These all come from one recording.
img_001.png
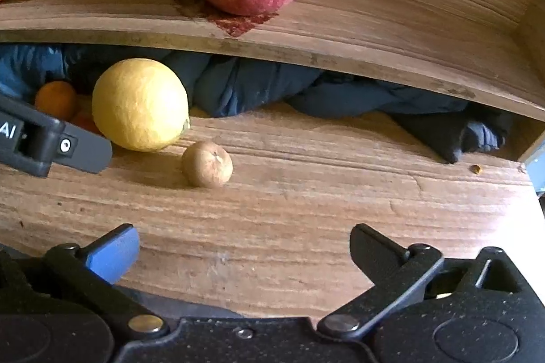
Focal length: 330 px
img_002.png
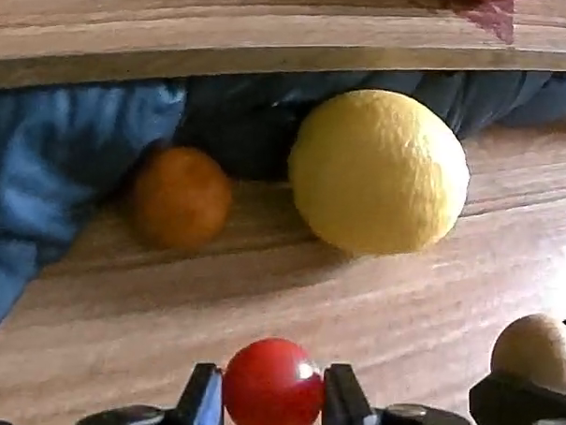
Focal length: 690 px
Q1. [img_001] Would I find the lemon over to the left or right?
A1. Left.

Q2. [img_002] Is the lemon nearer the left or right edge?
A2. Right.

